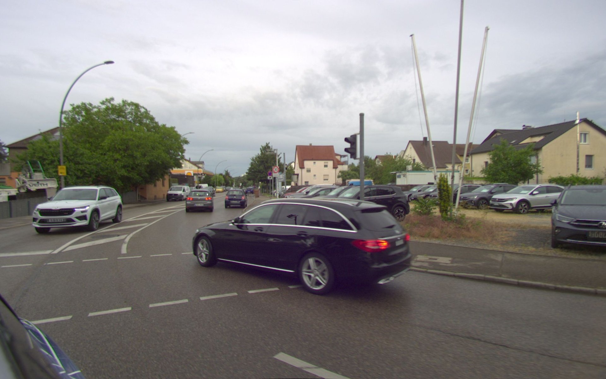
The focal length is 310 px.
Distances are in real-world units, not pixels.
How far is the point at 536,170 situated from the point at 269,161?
1516 inches

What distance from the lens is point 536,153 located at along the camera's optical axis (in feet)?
104

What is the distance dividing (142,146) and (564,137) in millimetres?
44833

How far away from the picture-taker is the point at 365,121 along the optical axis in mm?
8000

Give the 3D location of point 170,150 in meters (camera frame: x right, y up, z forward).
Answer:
(-14.57, 4.21, 35.90)

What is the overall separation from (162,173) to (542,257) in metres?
38.6

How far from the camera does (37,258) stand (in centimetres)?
734

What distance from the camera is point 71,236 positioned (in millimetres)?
10649

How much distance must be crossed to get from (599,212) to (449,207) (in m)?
3.79

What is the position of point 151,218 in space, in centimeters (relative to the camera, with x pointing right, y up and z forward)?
(-787, -157, 1686)

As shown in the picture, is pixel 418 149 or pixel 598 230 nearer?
pixel 598 230

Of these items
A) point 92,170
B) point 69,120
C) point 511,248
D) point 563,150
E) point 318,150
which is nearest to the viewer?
point 511,248

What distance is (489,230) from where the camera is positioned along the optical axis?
10118mm

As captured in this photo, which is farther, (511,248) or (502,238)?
(502,238)

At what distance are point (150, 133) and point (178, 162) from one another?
13.9 ft

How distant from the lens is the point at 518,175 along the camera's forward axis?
3124 centimetres

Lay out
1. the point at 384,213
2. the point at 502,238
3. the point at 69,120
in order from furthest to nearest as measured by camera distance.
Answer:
the point at 69,120
the point at 502,238
the point at 384,213

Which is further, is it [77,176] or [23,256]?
[77,176]

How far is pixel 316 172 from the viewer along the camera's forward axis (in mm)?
70416

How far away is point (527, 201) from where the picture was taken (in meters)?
16.2

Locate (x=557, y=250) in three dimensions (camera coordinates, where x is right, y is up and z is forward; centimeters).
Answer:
(598, -139, 727)

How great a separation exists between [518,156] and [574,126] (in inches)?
439

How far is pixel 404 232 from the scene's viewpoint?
419cm
